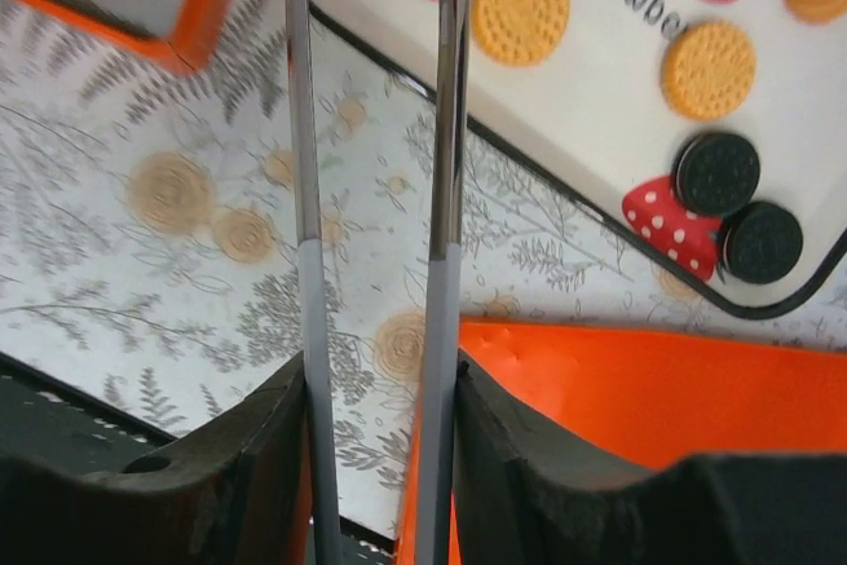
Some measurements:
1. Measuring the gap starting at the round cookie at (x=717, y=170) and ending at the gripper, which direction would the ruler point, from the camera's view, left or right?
left
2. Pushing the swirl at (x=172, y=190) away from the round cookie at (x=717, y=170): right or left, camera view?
left
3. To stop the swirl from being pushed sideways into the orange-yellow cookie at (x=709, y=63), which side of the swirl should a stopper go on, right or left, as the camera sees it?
right
